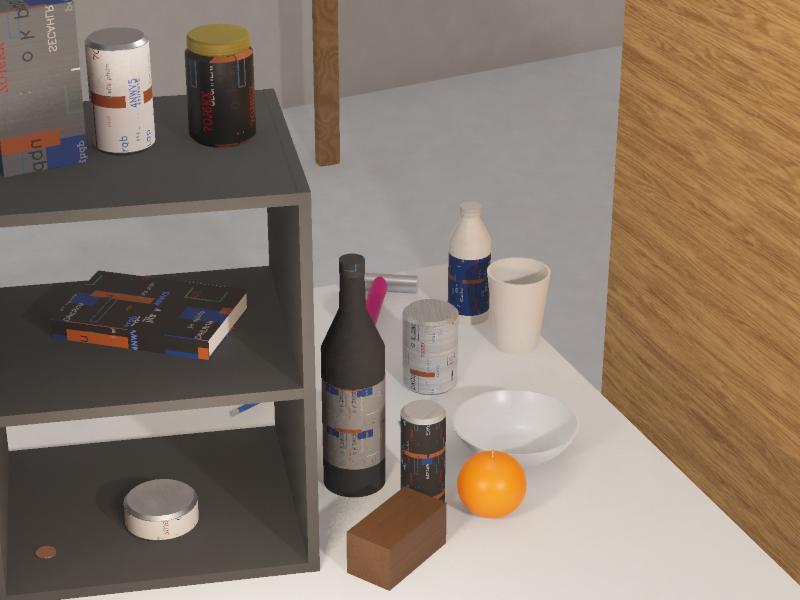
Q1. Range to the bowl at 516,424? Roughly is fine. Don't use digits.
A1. two hundred twenty-six centimetres

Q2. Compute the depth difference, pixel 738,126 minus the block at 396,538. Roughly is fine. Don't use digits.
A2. forty-six centimetres

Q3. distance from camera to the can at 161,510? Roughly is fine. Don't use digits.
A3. two hundred two centimetres

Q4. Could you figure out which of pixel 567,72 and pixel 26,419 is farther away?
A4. pixel 567,72

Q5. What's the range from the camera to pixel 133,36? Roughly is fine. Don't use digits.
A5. one hundred eighty-three centimetres

